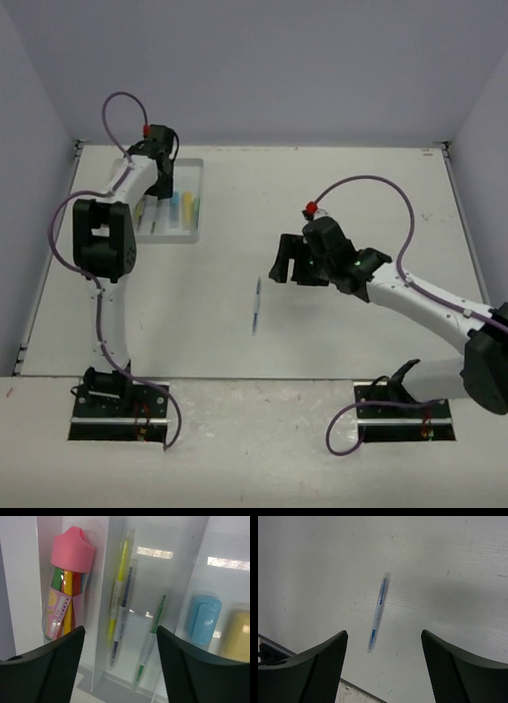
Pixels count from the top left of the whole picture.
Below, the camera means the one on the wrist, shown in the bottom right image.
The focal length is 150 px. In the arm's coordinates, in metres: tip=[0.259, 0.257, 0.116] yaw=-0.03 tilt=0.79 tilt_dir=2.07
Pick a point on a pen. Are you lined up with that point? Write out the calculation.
Pen: pixel (378, 609)
Going straight down, the gripper lands at: (416, 610)
Offset right in the picture ≈ -0.067 m
Offset up in the picture ≈ -0.005 m
Picture right, in the arm's axes = (cos(yaw), sin(yaw)) = (cos(-0.03), sin(-0.03)) = (1.000, -0.030)
Picture up, in the arm's axes = (-sin(yaw), cos(yaw)) = (0.030, 1.000)
Move = offset right × picture right + offset up × picture up = -0.067 × (1.000, -0.030) + (-0.005) × (0.030, 1.000) = (-0.067, -0.003) m
Goal = tip + move = (0.259, 0.257) + (-0.067, -0.003) = (0.192, 0.254) m
Length of the move = √((-0.067)² + (-0.003)²) = 0.067 m
Lined up (within 0.02 m)? 0.067 ≥ 0.02, so no
